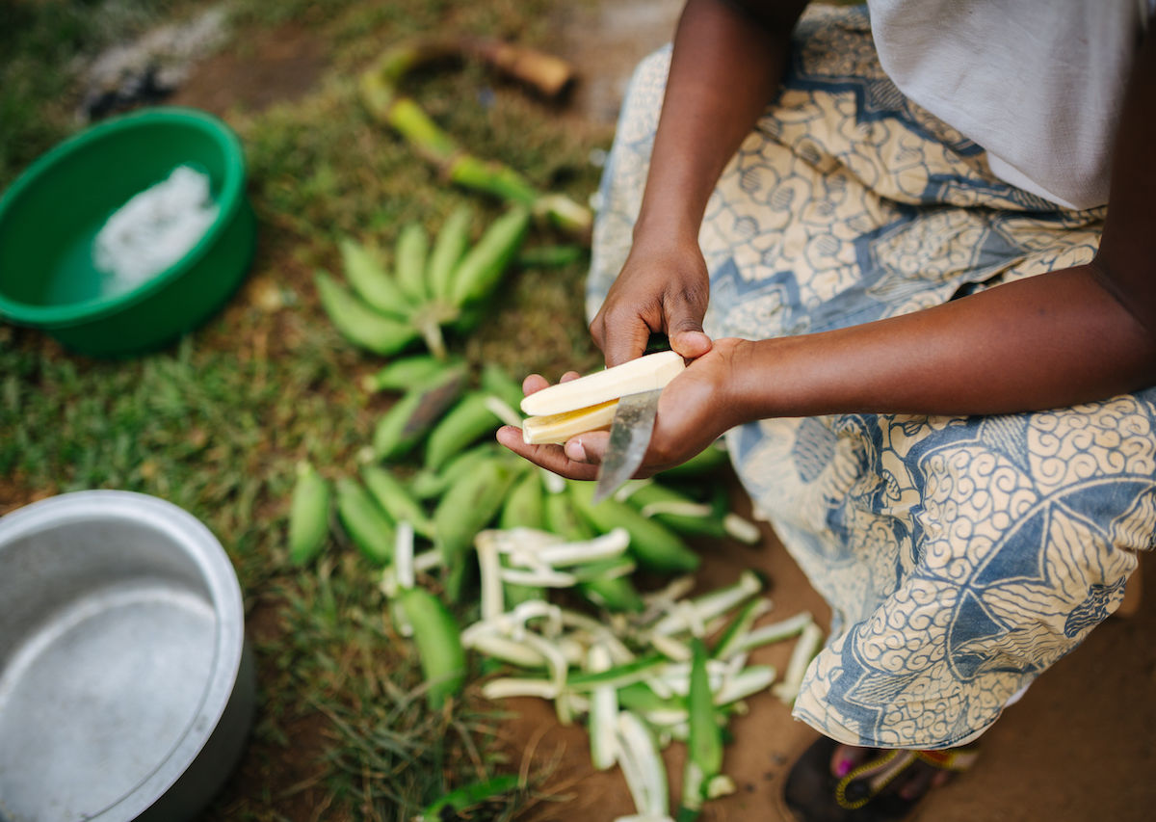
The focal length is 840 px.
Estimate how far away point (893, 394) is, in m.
0.52
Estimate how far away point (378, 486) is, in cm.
87.1
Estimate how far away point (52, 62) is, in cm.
140.9
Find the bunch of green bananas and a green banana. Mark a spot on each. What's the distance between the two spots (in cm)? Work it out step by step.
Bunch of green bananas: at (420, 282), depth ~ 100.8 cm
Green banana: at (467, 516), depth ~ 80.4 cm
Offset in the image plane ~ 26.9 cm
Depth offset = 100.8 - 80.4 = 20.4 cm
Distance = sqrt(offset in the image plane**2 + depth offset**2) = sqrt(26.9**2 + 20.4**2) = 33.8 cm
